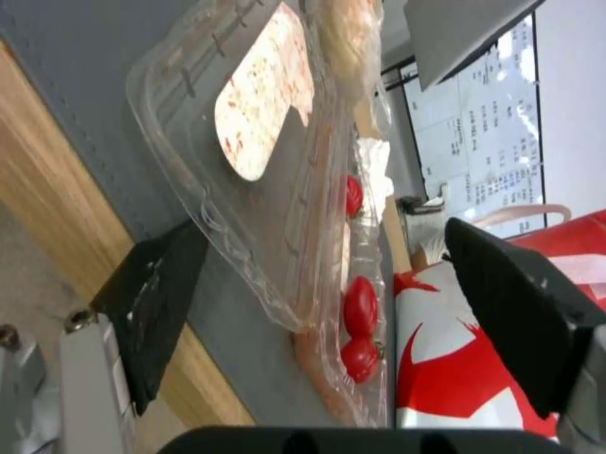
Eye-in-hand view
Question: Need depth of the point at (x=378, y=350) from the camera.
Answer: 0.211 metres

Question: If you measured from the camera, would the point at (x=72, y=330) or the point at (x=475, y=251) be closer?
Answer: the point at (x=72, y=330)

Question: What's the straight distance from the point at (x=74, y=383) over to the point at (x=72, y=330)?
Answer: 0.012 metres

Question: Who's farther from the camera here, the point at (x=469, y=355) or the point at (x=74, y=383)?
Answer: the point at (x=469, y=355)

